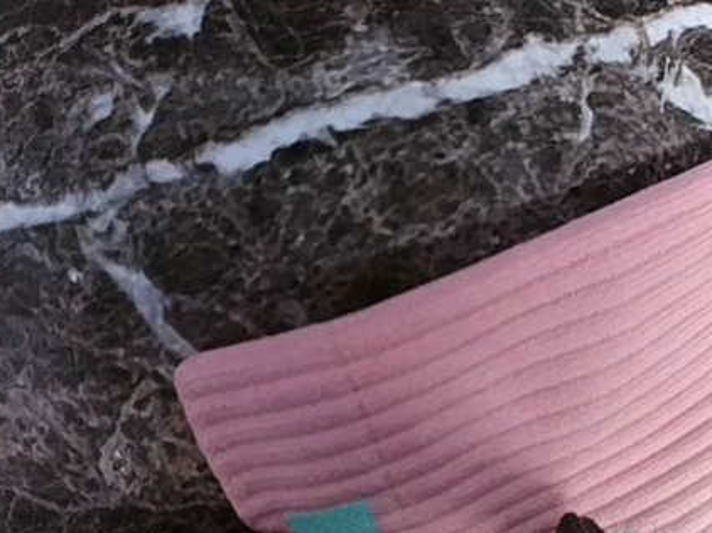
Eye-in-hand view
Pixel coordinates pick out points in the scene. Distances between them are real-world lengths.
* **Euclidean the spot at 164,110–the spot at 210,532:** 7.5 cm
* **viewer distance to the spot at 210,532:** 9.8 cm
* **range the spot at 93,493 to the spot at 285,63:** 8.4 cm
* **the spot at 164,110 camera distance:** 8.8 cm
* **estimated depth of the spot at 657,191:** 9.4 cm
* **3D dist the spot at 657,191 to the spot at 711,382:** 3.8 cm
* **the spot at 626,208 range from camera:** 9.3 cm
